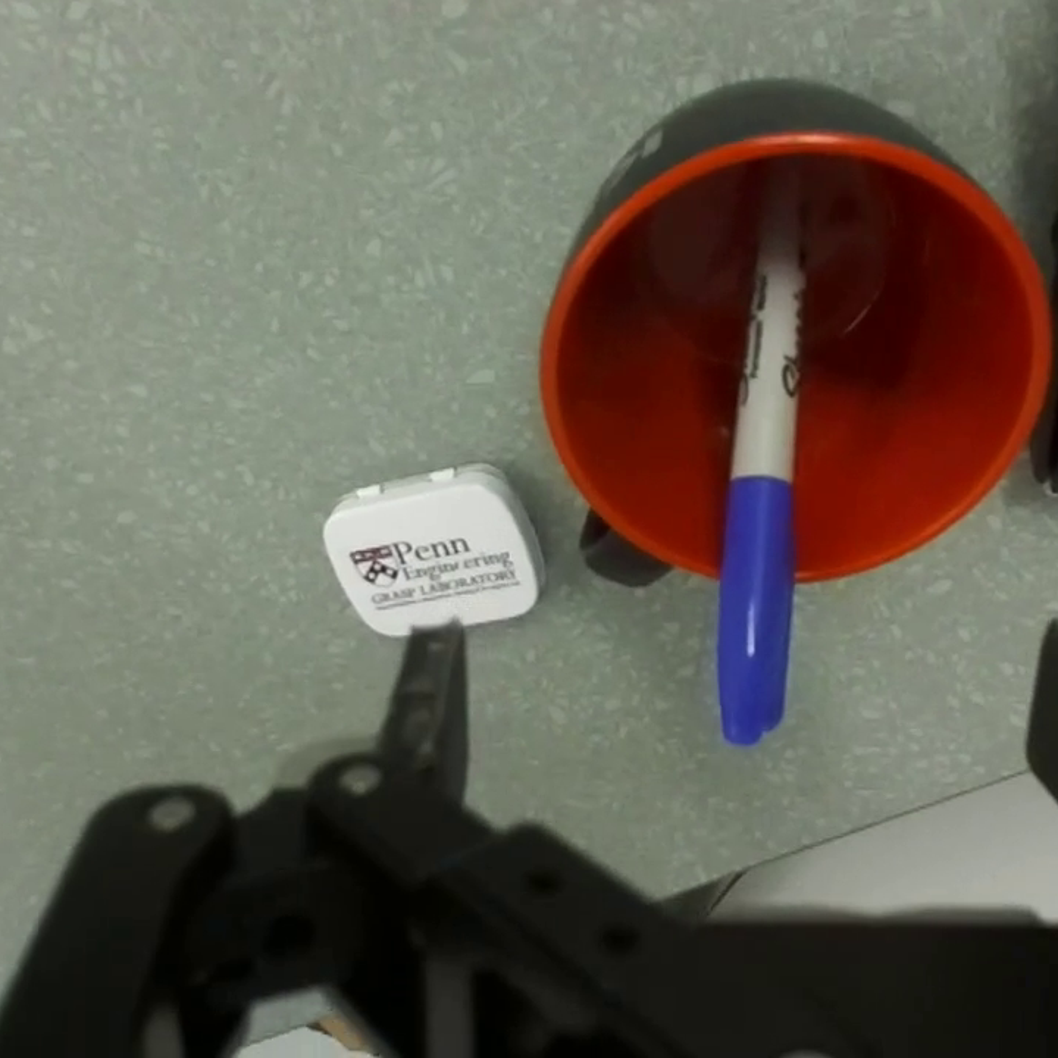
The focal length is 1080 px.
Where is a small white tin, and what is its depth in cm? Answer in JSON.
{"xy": [437, 550], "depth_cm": 31.5}
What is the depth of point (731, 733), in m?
0.204
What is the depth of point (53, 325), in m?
0.304
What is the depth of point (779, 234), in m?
0.224
